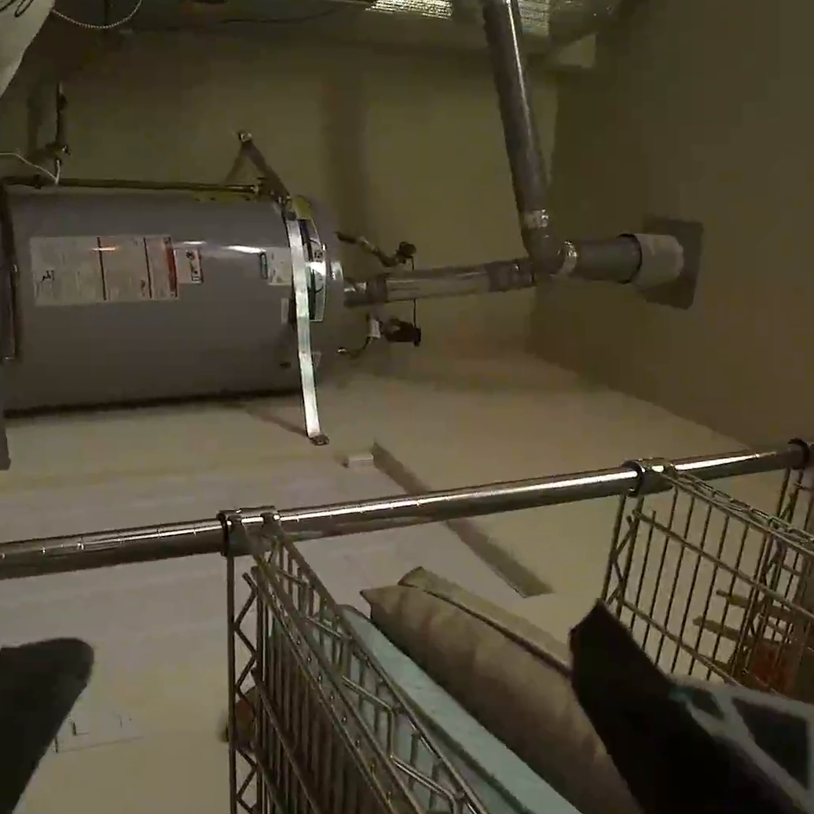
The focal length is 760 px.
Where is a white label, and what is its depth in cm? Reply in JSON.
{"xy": [78, 269], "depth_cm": 197.9}
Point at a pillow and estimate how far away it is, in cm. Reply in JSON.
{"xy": [497, 664], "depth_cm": 48.2}
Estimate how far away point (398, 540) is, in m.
1.664
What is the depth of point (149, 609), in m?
1.345
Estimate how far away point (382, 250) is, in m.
2.831
